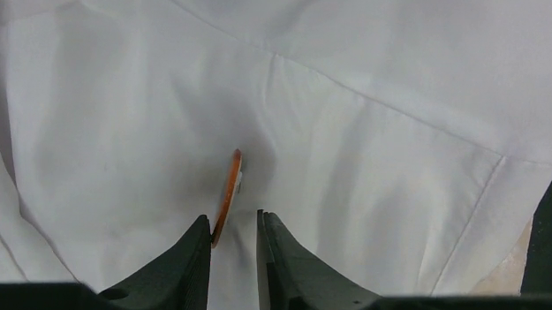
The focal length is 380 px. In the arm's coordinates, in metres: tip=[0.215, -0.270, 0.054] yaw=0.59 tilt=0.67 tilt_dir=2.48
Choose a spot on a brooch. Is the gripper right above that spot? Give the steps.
Brooch: pixel (228, 194)
Spot straight below the gripper: (254, 198)
Error right in the picture ≈ -0.010 m
Error up in the picture ≈ 0.003 m
Picture right, in the arm's axes = (cos(yaw), sin(yaw)) = (cos(0.59), sin(0.59)) = (0.831, 0.556)
Picture up, in the arm's axes = (-sin(yaw), cos(yaw)) = (-0.556, 0.831)
Move = error right × picture right + error up × picture up = -0.010 × (0.831, 0.556) + 0.003 × (-0.556, 0.831) = (-0.010, -0.003) m
Target = tip + move = (0.215, -0.270) + (-0.010, -0.003) = (0.205, -0.273) m
Distance to move = √((-0.010)² + (-0.003)²) = 0.010 m
Lined up (within 0.02 m)? 0.010 < 0.02, so yes
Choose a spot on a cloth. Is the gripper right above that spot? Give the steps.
Cloth: pixel (387, 94)
Spot straight below the gripper: (254, 198)
Error right in the picture ≈ 0.056 m
Error up in the picture ≈ 0.048 m
Picture right, in the arm's axes = (cos(yaw), sin(yaw)) = (cos(0.59), sin(0.59)) = (0.831, 0.556)
Picture up, in the arm's axes = (-sin(yaw), cos(yaw)) = (-0.556, 0.831)
Move = error right × picture right + error up × picture up = 0.056 × (0.831, 0.556) + 0.048 × (-0.556, 0.831) = (0.020, 0.071) m
Target = tip + move = (0.215, -0.270) + (0.020, 0.071) = (0.235, -0.199) m
Distance to move = √(0.020² + 0.071²) = 0.074 m
Lined up (within 0.02 m)? 0.074 ≥ 0.02, so no
